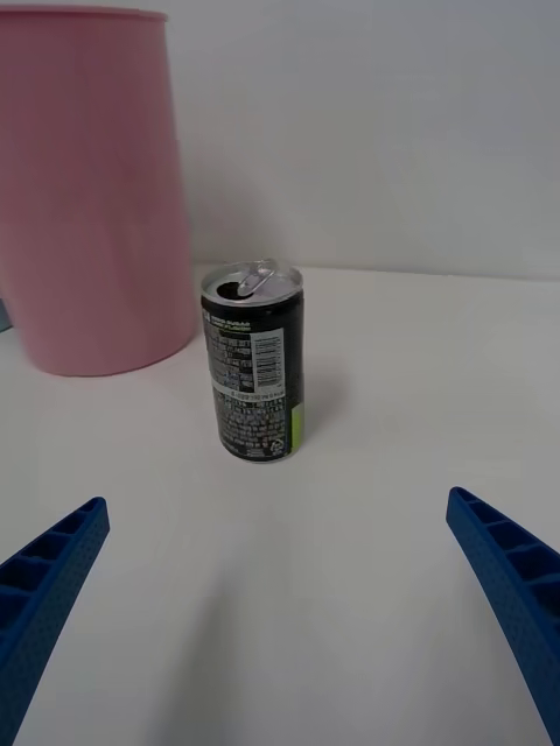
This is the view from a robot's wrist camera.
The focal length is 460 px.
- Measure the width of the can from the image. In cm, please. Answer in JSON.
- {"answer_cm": 4.9}
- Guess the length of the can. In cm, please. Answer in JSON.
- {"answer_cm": 11.1}
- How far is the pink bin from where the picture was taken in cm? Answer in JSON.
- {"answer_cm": 27.7}
